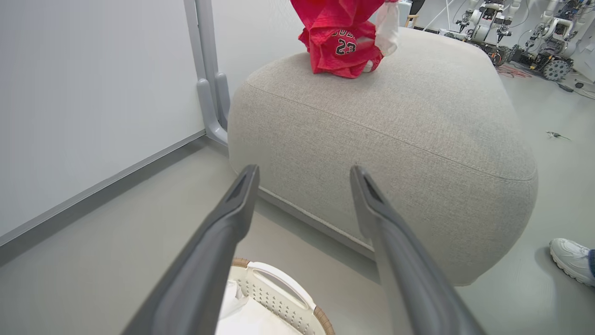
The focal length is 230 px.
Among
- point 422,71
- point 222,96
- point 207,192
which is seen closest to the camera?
point 422,71

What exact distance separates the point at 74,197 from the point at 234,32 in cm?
64.1

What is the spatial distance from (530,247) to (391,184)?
23.54 inches

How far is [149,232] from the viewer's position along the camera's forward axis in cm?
55.3

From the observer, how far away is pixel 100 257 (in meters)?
0.492

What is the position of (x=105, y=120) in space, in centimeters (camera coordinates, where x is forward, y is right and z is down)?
(51.3, -45.5, -13.1)

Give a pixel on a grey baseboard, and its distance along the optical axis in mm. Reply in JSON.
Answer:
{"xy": [91, 190], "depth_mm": 548}

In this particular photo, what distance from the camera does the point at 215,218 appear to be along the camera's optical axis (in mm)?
80

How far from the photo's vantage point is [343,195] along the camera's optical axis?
41.4cm

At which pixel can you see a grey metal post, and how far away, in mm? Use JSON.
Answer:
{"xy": [204, 70], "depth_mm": 683}

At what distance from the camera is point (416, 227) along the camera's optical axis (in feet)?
1.197

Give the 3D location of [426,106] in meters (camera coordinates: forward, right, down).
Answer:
(0.376, 0.212, -0.117)

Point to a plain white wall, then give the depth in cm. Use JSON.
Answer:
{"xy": [83, 92], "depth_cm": 45.6}

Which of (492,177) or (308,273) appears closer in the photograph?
(492,177)

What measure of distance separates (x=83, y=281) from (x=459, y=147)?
0.750 metres

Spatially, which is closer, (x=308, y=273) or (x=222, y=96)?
(x=308, y=273)

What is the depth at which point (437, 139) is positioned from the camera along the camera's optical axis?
336mm

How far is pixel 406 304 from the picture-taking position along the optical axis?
0.200 ft

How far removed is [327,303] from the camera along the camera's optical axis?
0.478 meters

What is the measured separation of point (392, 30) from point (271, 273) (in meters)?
0.447
